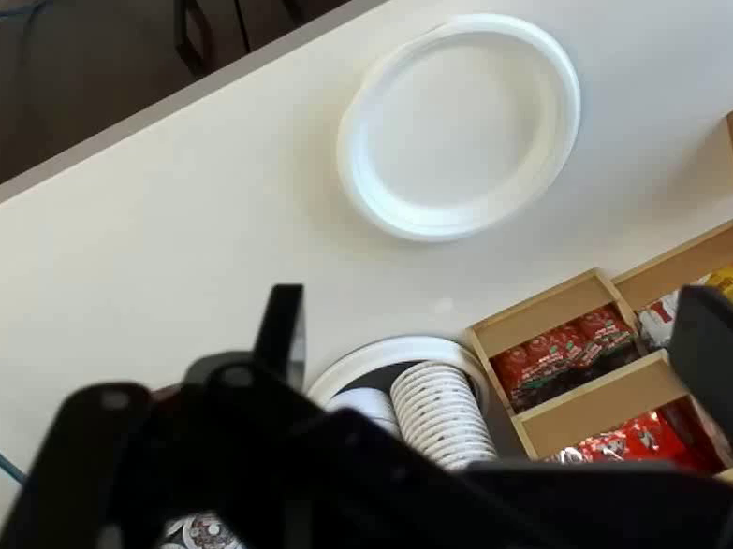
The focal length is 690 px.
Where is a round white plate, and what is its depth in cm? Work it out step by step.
Pixel: (462, 115)
Opposite edges: (346, 192), (571, 66)
Apparent size = √((571 − 346)² + (192 − 66)²) = 258 px
Physical size ≈ 22.1 cm
Distance from the camera = focal length × physical size / apparent size = 690 × 22.1 / 258 = 59.1 cm
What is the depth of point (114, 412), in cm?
10.4
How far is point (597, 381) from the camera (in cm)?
66.0
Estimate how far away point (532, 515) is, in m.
0.083
